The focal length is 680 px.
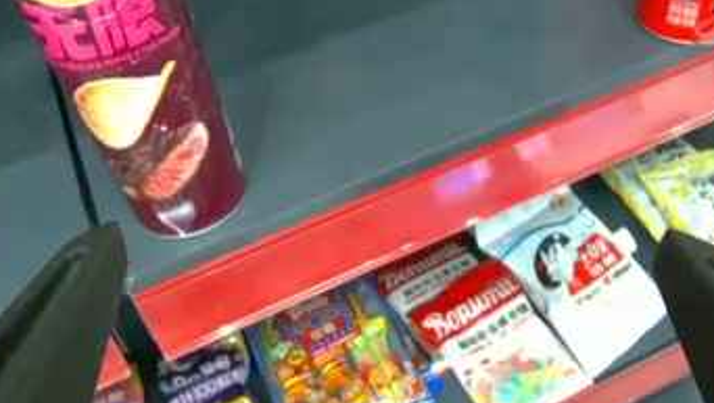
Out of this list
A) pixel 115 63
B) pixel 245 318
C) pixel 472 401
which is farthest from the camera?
pixel 472 401

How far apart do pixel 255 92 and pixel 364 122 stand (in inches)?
3.11

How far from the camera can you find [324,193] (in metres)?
0.362

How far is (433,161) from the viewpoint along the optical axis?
14.67 inches

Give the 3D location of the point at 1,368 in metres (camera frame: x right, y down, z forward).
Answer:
(-0.049, 0.023, 0.091)

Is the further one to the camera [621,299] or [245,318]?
[621,299]

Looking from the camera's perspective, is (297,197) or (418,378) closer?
(297,197)

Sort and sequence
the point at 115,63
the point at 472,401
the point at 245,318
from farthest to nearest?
the point at 472,401, the point at 245,318, the point at 115,63

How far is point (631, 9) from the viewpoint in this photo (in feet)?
1.459

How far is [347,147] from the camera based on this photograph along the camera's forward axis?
1.268 ft

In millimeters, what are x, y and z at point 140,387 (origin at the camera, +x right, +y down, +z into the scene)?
(-241, 207, 739)

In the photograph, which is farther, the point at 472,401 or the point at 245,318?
the point at 472,401

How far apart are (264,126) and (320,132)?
0.036 meters

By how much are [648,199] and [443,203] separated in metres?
0.558

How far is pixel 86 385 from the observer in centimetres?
10.7

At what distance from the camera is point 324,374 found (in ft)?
2.304

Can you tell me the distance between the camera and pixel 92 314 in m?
0.111

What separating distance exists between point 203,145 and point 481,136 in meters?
0.149

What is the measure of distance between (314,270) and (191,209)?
7.0 centimetres

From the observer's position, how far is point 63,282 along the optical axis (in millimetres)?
108

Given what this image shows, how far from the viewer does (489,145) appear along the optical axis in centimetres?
38.0

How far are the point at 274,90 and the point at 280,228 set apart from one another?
11.7cm

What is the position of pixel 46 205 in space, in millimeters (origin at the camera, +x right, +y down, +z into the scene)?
(-177, 3, 388)
